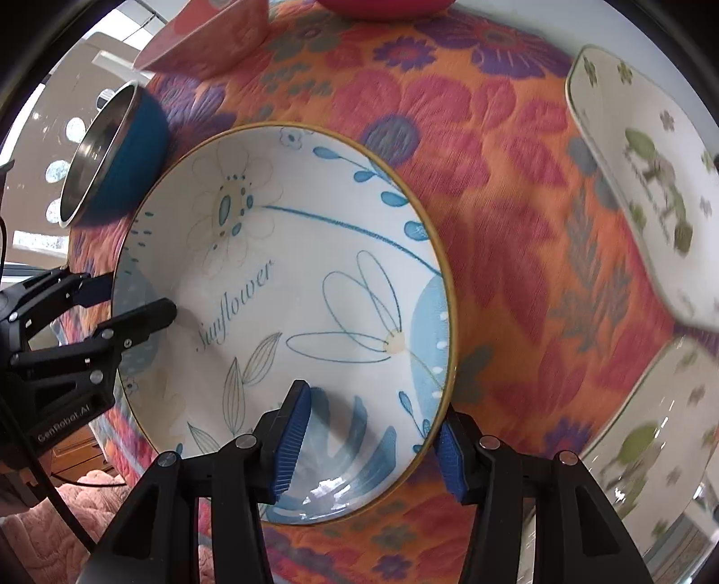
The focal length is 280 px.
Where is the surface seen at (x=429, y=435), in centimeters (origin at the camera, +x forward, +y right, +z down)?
(9.0, 2.4, 4.3)

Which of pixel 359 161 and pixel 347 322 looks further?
pixel 347 322

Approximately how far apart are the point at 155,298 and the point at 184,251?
1.42 inches

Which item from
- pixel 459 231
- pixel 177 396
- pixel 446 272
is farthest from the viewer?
pixel 177 396

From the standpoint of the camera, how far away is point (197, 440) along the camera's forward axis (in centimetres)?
12.9

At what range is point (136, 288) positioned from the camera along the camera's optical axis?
12.6 centimetres

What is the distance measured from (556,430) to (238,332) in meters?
0.162

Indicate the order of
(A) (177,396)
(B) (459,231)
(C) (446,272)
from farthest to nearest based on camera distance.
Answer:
(A) (177,396)
(B) (459,231)
(C) (446,272)

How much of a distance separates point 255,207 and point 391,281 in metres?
0.073

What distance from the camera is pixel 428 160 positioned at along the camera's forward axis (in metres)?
0.110

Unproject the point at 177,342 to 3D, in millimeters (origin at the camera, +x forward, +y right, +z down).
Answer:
(136, -108, 16)

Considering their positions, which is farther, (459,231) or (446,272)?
(459,231)

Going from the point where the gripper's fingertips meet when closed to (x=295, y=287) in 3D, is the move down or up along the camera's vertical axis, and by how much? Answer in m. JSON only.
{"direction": "up", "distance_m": 0.048}

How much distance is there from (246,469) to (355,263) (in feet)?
0.266

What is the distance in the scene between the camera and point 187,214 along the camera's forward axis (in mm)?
119

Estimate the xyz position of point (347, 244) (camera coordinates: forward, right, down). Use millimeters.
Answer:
(105, -6, -27)

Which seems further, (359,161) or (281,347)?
(281,347)

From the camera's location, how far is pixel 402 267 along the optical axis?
0.312 ft

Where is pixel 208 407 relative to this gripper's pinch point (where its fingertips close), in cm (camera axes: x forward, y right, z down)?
(0.2, -8.6, 1.5)

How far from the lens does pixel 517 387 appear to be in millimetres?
105

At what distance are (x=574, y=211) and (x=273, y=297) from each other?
14.8cm

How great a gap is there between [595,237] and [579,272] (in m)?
0.022

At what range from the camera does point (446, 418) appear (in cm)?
8.8

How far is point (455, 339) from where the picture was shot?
86mm

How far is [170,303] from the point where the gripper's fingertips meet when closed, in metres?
0.118

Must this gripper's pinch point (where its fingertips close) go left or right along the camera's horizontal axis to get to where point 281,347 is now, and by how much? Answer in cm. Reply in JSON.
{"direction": "left", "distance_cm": 3.7}

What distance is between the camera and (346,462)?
0.343 feet
